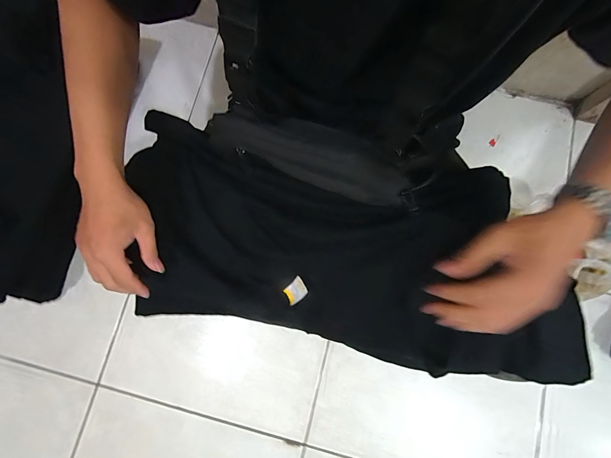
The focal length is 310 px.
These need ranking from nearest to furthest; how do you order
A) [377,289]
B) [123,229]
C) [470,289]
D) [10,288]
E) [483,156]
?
1. [470,289]
2. [123,229]
3. [377,289]
4. [10,288]
5. [483,156]

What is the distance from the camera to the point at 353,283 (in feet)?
1.524

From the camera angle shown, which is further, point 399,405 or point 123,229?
point 399,405

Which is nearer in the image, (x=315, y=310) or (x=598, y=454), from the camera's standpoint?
(x=315, y=310)

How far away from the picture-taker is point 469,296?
30.4 cm

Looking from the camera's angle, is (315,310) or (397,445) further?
(397,445)

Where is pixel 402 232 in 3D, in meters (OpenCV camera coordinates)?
(0.139, 0.005, 0.446)

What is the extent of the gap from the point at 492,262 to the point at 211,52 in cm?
69.4

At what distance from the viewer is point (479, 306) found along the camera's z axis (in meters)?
0.302

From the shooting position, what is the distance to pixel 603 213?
284 millimetres

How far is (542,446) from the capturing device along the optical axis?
0.544 meters

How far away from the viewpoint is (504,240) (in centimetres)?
30.0

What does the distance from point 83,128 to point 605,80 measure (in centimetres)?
86.8

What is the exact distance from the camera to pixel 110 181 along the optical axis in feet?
1.182

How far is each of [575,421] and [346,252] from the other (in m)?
0.523

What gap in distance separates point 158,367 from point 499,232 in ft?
1.934

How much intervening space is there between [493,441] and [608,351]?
27.0 cm

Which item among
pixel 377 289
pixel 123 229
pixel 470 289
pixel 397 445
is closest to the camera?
pixel 470 289

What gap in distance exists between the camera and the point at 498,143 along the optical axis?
64.2 centimetres

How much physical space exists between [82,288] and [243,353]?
0.342 m

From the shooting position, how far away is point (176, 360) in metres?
0.574

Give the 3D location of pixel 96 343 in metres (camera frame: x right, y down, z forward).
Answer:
(-0.395, 0.216, 0.586)

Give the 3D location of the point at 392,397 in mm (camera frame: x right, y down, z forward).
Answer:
(159, 309, 569)
